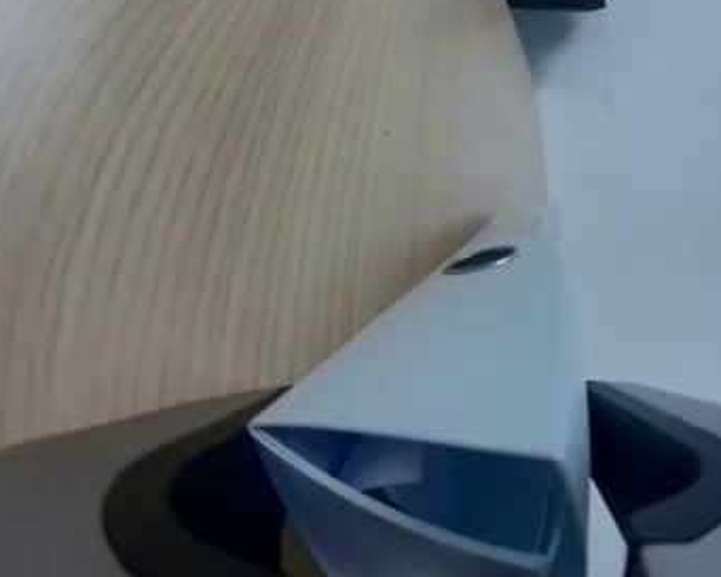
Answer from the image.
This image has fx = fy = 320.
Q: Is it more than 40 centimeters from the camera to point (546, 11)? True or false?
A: True
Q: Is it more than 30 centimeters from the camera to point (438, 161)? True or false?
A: False
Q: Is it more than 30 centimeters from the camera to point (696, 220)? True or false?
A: True
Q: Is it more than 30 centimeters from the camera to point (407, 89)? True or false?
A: False
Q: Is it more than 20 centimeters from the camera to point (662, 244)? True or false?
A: True
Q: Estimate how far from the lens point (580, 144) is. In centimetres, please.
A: 65.9 centimeters
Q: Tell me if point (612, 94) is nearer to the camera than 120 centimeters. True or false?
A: True
